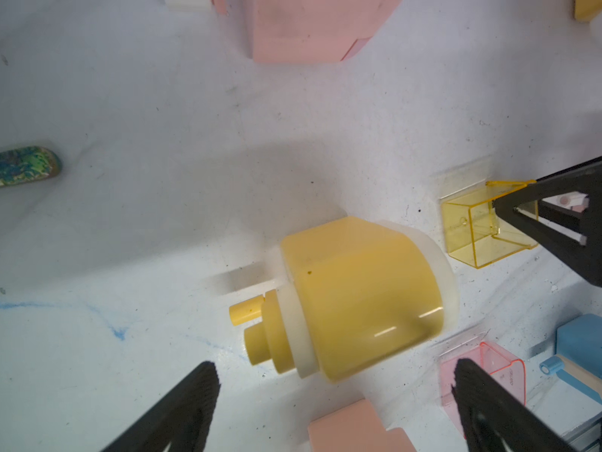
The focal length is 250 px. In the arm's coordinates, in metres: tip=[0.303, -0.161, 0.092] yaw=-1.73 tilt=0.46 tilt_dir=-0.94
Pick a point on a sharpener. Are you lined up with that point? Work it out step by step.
Sharpener: pixel (362, 301)
Going straight down, the gripper lands at: (322, 369)
Offset right in the image ≈ 0.013 m
Offset up in the image ≈ 0.026 m
Image right, in the arm's axes = (cos(yaw), sin(yaw)) = (cos(-1.73), sin(-1.73)) = (-0.159, -0.987)
Image up, in the arm's axes = (-sin(yaw), cos(yaw)) = (0.987, -0.159)
Move = offset right × image right + offset up × image up = 0.013 × (-0.159, -0.987) + 0.026 × (0.987, -0.159) = (0.024, -0.017) m
Goal = tip + move = (0.303, -0.161) + (0.024, -0.017) = (0.327, -0.178) m
Length of the move = √(0.024² + (-0.017)²) = 0.029 m
Lined up (within 0.02 m)? 0.029 ≥ 0.02, so no
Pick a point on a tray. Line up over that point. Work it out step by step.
Tray: pixel (476, 231)
Going straight down, the gripper lands at: (322, 369)
Offset right in the image ≈ 0.153 m
Offset up in the image ≈ 0.031 m
Image right, in the arm's axes = (cos(yaw), sin(yaw)) = (cos(-1.73), sin(-1.73)) = (-0.159, -0.987)
Image up, in the arm's axes = (-sin(yaw), cos(yaw)) = (0.987, -0.159)
Move = offset right × image right + offset up × image up = 0.153 × (-0.159, -0.987) + 0.031 × (0.987, -0.159) = (0.006, -0.156) m
Goal = tip + move = (0.303, -0.161) + (0.006, -0.156) = (0.309, -0.317) m
Length of the move = √(0.006² + (-0.156)²) = 0.156 m
Lined up to begin with (within 0.02 m)? 0.156 ≥ 0.02, so no
